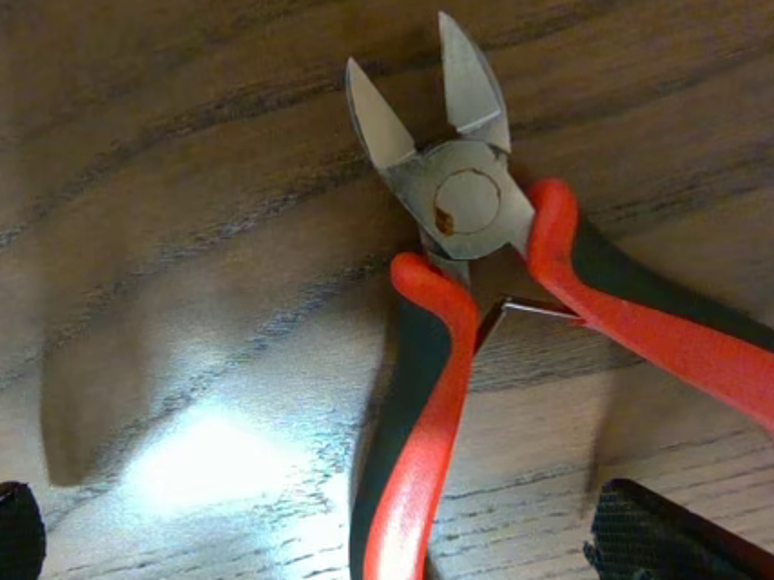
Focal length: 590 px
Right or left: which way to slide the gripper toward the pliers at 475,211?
Looks like right.

